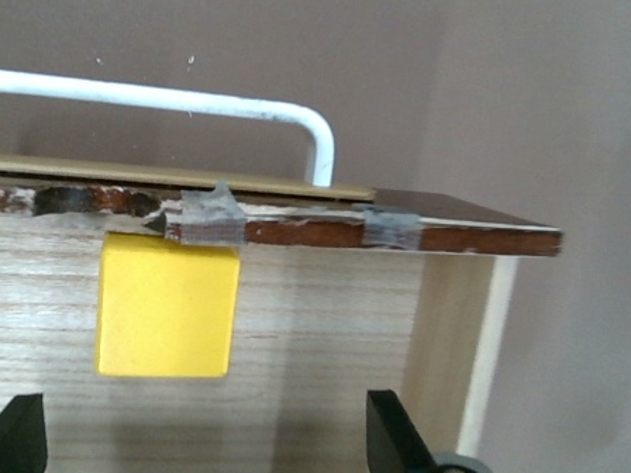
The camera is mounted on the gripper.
Q: Give the up/down error between the gripper's forward axis and the block located at (171, 304), measured in the wrist camera view.
a) 2 centimeters up
b) 2 centimeters down
A: a
Q: how far from the handle located at (100, 96) are the gripper tips right now
a) 23 centimeters
b) 11 centimeters
c) 50 centimeters
d) 5 centimeters
A: b
Q: If the gripper were to line up with the block located at (171, 304), would it shift left or right?
a) left
b) right
A: a
